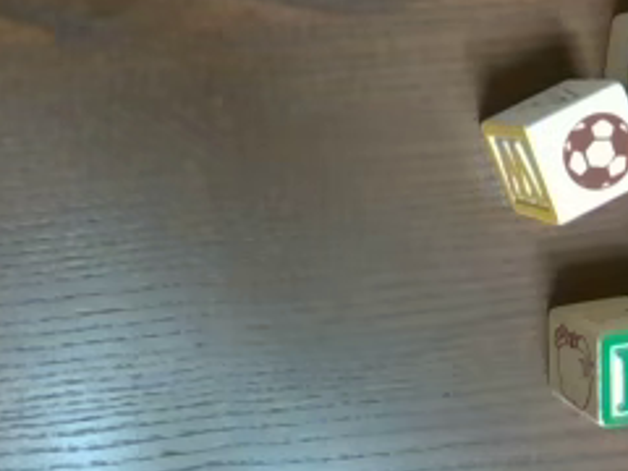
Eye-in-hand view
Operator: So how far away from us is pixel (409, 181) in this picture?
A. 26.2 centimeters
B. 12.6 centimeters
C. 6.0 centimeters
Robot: A
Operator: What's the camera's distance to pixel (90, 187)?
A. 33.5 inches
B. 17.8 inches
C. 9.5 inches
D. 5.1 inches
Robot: C
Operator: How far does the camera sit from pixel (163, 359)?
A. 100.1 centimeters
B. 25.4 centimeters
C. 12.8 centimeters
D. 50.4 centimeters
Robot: B
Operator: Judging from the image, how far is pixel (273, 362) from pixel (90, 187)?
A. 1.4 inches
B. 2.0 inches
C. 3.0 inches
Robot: C
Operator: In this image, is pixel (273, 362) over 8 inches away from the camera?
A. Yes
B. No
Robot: A
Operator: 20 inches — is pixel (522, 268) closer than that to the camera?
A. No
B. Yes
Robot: B
